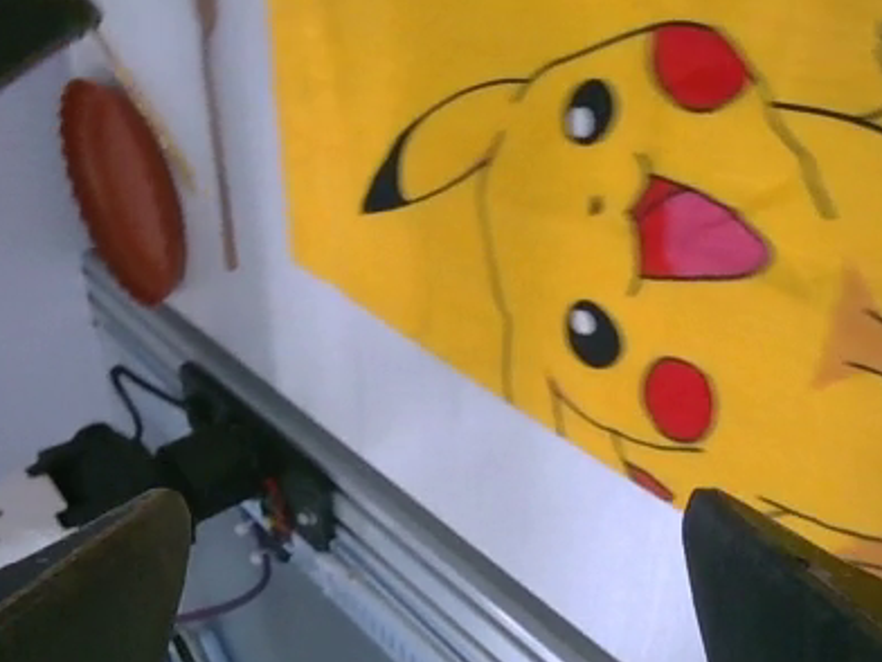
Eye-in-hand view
Straight-line distance, gripper fingertips to the fabric @ (754, 154) in cm? No need to be exact. Leave out the unit.
17
